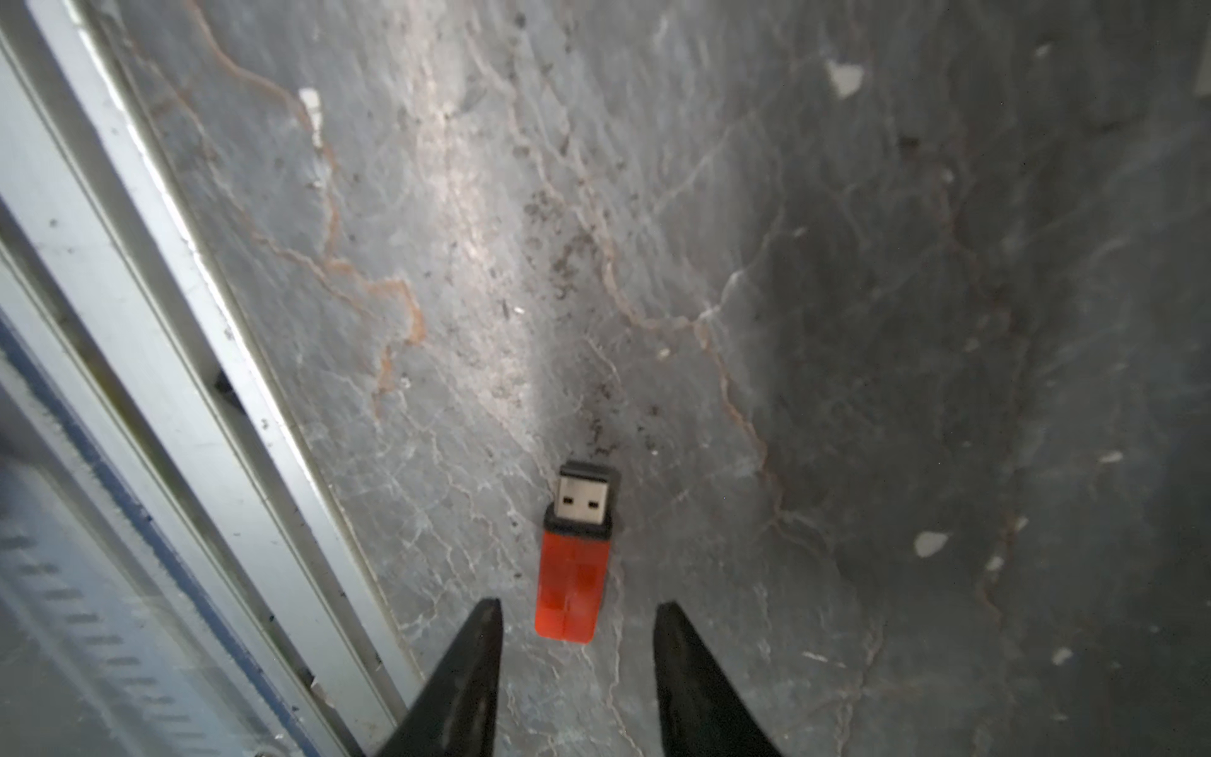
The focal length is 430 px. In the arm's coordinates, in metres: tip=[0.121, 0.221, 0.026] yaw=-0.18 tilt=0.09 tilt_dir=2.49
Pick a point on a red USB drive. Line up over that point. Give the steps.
Red USB drive: pixel (576, 569)
Going straight down, the gripper lands at: (593, 566)
Error right in the image ≈ -0.005 m
Error up in the image ≈ -0.002 m
Image right, in the arm's axes = (cos(yaw), sin(yaw)) = (cos(-0.18), sin(-0.18)) = (0.984, -0.179)
Image up, in the arm's axes = (-sin(yaw), cos(yaw)) = (0.179, 0.984)
Move = error right · image right + error up · image up = -0.005 · (0.984, -0.179) + (-0.002) · (0.179, 0.984) = (-0.005, -0.001) m
New position = tip + move = (0.121, 0.221) + (-0.005, -0.001) = (0.116, 0.220) m
Distance to move = √((-0.005)² + (-0.001)²) = 0.005 m
Lined up before moving (within 0.02 m)? 0.005 < 0.02, so yes
